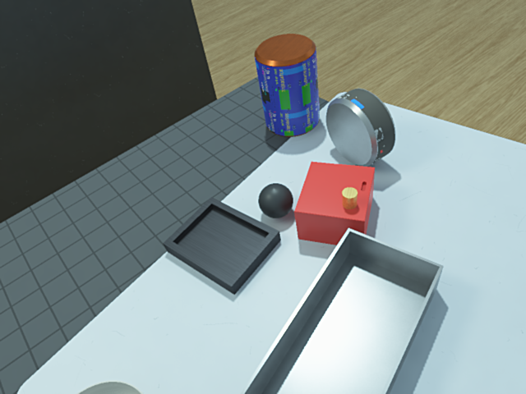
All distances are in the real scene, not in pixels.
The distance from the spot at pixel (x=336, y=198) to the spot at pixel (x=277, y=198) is 0.062 m.
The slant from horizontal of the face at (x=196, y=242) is 0 deg.
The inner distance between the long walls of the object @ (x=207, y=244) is 0.062 m.
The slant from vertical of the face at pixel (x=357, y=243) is 0 deg.
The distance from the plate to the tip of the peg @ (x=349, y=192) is 0.016 m.
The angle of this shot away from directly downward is 44 deg.
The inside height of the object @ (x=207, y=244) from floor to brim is 0.008 m.
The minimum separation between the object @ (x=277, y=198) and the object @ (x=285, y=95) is 0.109 m.
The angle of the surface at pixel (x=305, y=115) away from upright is 0 deg.
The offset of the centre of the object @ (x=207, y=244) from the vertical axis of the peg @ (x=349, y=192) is 0.133 m.
